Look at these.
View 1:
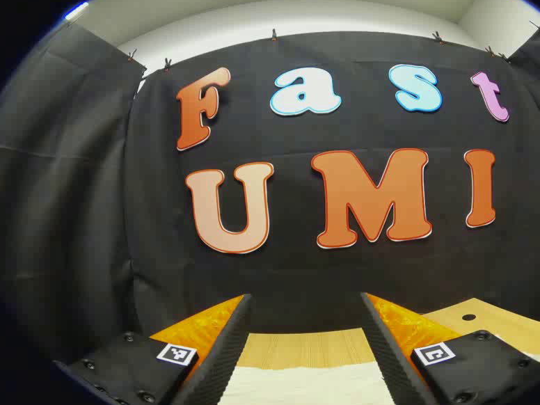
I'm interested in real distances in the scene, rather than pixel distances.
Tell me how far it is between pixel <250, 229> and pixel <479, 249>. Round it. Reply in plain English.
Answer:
Pixel <250, 229> and pixel <479, 249> are 89 centimeters apart.
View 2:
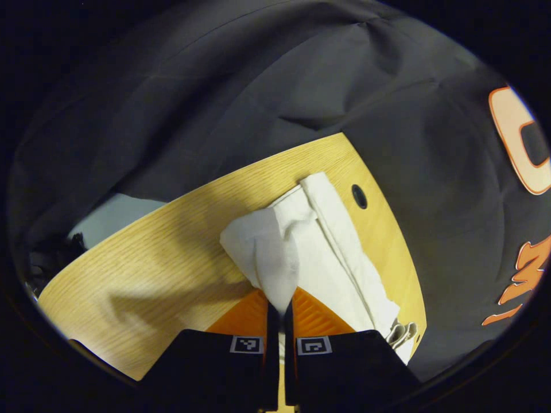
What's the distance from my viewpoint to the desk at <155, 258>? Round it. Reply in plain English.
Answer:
Looking through the camera, the desk at <155, 258> is about 12 centimeters away.
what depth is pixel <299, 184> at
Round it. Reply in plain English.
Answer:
From where the picture was taken, pixel <299, 184> is about 25 centimeters away.
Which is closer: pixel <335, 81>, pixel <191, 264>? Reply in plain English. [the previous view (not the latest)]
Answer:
Of pixel <335, 81> and pixel <191, 264>, the camera is closer to pixel <335, 81>.
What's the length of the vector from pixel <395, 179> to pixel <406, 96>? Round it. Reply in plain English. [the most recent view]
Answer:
A string stretched from pixel <395, 179> to pixel <406, 96> would measure 25 centimeters.
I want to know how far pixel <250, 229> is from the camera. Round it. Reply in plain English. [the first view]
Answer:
From where the picture was taken, pixel <250, 229> is about 74 centimeters away.
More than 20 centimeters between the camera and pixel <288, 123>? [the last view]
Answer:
Yes
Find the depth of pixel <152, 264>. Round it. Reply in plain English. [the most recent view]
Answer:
Pixel <152, 264> is at a depth of 12 centimeters.
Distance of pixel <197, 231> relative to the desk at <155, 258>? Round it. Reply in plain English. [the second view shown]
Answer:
The direct distance between the desk at <155, 258> and pixel <197, 231> works out to 5 centimeters.
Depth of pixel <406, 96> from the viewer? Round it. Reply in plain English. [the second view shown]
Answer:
The range from the camera to pixel <406, 96> is 26 centimeters.
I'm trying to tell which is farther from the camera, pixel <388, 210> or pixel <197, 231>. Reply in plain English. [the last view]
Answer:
Of pixel <388, 210> and pixel <197, 231>, the camera is farther from pixel <388, 210>.
